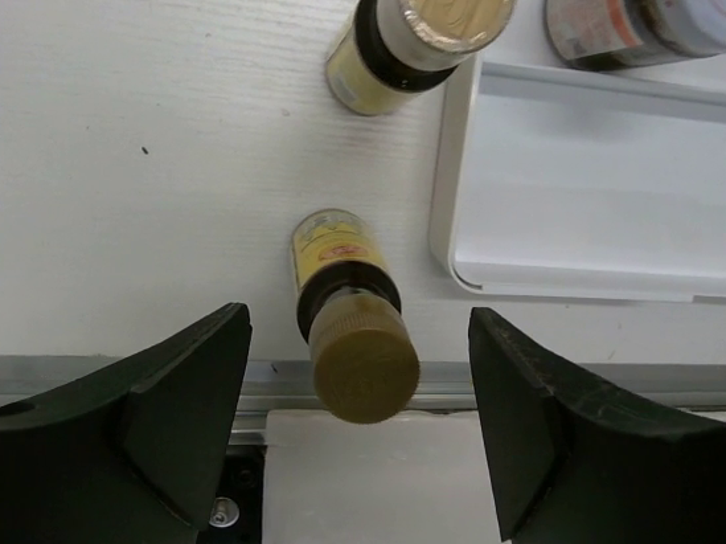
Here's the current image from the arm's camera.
[request] Need the farther of the spot at (303, 264) and the spot at (607, 176) from the camera.
[reply] The spot at (607, 176)
[request] how far away is the spot at (434, 228) from the camera in this shot
[reply] 0.271m
[request] depth from camera for the spot at (147, 188)
[reply] 0.259m
